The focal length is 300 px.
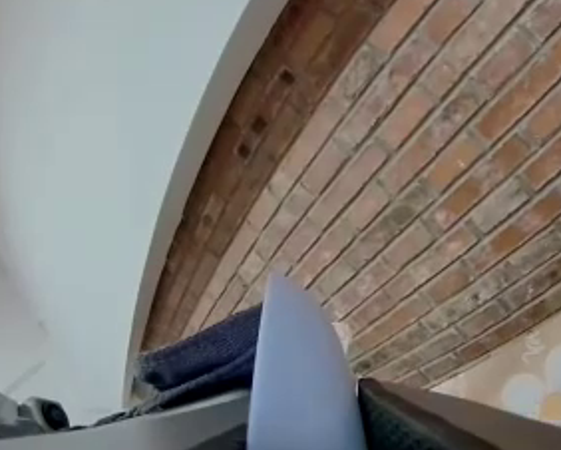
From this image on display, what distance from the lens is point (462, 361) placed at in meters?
0.614

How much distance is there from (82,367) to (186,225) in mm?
2088

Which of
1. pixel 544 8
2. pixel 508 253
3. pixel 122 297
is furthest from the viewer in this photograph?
pixel 122 297

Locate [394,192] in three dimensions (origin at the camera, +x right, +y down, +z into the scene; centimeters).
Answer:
(22.1, -6.5, 55.3)

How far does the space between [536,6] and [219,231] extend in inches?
34.34

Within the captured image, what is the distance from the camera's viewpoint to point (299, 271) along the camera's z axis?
2.514 feet

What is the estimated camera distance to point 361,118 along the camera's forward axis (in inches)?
21.12

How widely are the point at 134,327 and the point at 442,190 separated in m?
1.252

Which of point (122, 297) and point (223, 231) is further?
point (122, 297)

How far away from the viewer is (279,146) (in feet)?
2.146

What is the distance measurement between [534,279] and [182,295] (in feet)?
3.594

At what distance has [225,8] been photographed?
17.25 inches

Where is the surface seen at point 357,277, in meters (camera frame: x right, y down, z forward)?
(0.176, 0.124, 0.679)

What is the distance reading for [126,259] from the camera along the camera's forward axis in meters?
0.920

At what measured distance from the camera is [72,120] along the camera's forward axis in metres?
0.795

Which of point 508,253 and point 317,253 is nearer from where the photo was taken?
point 508,253

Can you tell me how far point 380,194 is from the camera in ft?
1.875

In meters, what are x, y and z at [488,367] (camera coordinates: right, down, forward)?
(0.349, 0.251, 0.409)

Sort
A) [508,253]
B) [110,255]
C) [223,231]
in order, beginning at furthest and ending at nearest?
[110,255]
[223,231]
[508,253]

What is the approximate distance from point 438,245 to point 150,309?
1.212 metres

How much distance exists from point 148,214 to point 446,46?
2.455ft

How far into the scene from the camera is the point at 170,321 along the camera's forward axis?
4.132ft

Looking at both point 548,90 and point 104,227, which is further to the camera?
point 104,227
